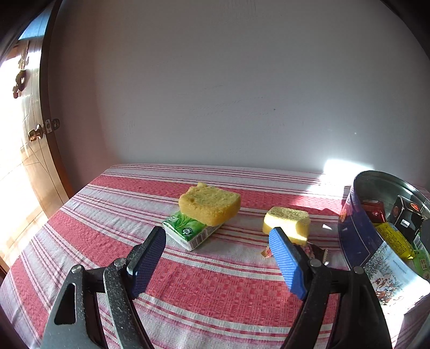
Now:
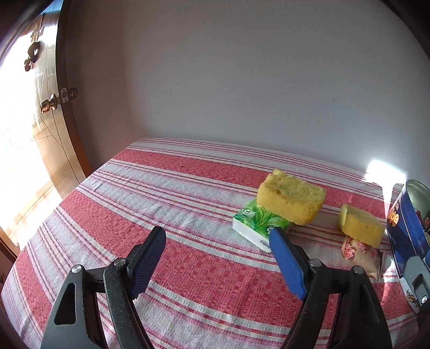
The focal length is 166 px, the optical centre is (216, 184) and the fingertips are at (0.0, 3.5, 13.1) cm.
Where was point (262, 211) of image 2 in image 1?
[184, 217]
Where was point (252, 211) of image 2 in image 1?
[176, 217]
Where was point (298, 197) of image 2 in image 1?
[207, 203]
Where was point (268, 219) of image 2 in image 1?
[187, 222]
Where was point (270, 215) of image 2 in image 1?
[189, 220]
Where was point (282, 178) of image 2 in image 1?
[200, 189]
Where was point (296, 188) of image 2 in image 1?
[210, 195]
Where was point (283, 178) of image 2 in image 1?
[201, 189]
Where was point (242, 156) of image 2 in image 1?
[191, 175]
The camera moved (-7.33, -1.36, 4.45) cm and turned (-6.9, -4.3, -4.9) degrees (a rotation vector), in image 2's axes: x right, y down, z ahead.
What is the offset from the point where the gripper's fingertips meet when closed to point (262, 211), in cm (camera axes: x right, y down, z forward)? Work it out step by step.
In image 1: (184, 217)
Lens distortion: small
Corrected for the turn = (184, 217) rotated by (6.9, 4.3, 4.9) degrees = (195, 194)
Disparity in x = 195 - 262 = -67 px
Pixels from centre = 195 - 216 = -21 px
Depth = (focal length * move right - pixels from centre * move ahead) / disparity = (166 * (-7.33) - (-21) * 4.45) / (-67) = (-1216.78 - (-93.45)) / (-67) = -1123.33 / (-67) = 16.8 cm
Right of the camera: about 4.9 cm
Down from the camera: about 2.8 cm
Offset = (right, down, depth) - fingertips = (4.9, 2.8, 16.8) - (0.0, 3.5, 13.1) = (4.9, -0.7, 3.7) cm
Would the fingertips close on that exact spot? no
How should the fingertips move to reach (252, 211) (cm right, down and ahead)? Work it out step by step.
In image 1: (176, 217)
Lens distortion: small
Corrected for the turn = (176, 217) rotated by (6.9, 4.3, 4.9) degrees = (188, 193)
Disparity in x = 188 - 252 = -64 px
Pixels from centre = 188 - 216 = -28 px
Depth = (focal length * move right - pixels from centre * move ahead) / disparity = (166 * (-7.33) - (-28) * 4.45) / (-64) = (-1216.78 - (-124.6)) / (-64) = -1092.18 / (-64) = 17.1 cm
Right of the camera: about 3.9 cm
Down from the camera: about 2.8 cm
Offset = (right, down, depth) - fingertips = (3.9, 2.8, 17.1) - (0.0, 3.5, 13.1) = (3.9, -0.7, 4.0) cm
Would the fingertips close on that exact spot? no
